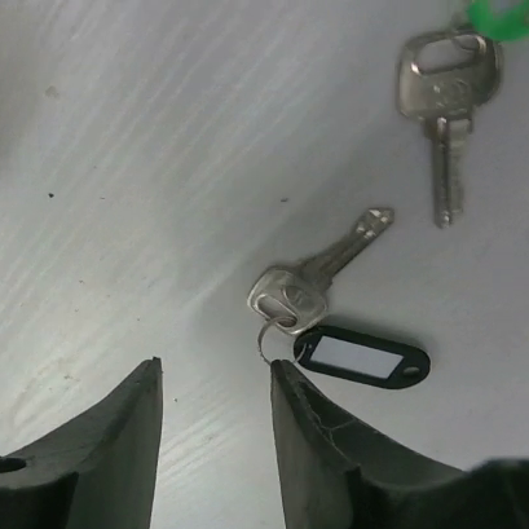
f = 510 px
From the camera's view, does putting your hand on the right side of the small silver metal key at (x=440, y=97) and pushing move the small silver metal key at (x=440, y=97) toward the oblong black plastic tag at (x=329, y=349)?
Yes.
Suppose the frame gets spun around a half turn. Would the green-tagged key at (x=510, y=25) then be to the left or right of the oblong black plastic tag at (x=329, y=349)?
Left.
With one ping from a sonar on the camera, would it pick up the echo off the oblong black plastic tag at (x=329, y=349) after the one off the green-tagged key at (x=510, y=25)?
Yes.
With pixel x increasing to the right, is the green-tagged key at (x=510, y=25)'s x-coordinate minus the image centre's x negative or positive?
Positive.
